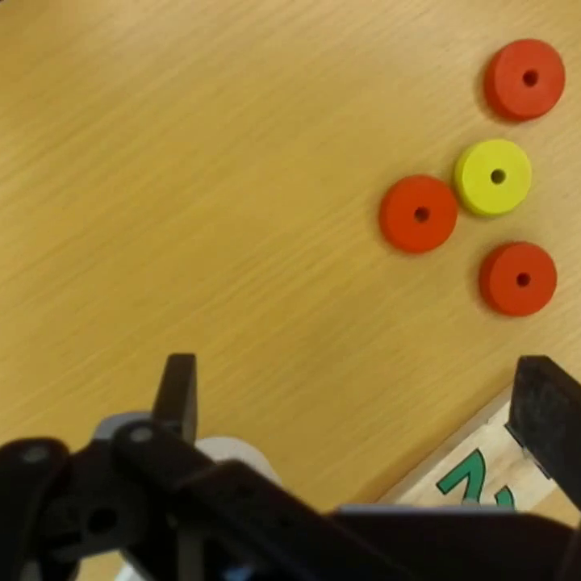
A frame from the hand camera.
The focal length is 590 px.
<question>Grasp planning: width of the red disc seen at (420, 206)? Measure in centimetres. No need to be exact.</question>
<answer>~4 centimetres.</answer>
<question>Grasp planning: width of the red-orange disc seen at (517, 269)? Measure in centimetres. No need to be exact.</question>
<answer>~4 centimetres.</answer>
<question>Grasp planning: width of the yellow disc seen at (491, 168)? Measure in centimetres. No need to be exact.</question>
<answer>~4 centimetres.</answer>
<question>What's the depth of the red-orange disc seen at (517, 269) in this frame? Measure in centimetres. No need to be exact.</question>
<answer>~29 centimetres.</answer>
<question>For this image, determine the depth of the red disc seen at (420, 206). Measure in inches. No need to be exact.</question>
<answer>~11 inches.</answer>
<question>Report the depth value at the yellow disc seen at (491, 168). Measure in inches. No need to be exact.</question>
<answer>~11 inches.</answer>
